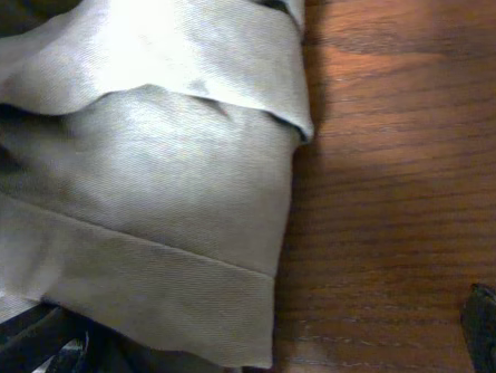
(1) For alignment with the cloth @ (113, 218), is a rightward move of the end effector required?
Solution: No
(2) how about the cloth @ (113, 218), up or down from the gripper axis in the gripper cam?
Solution: Go up.
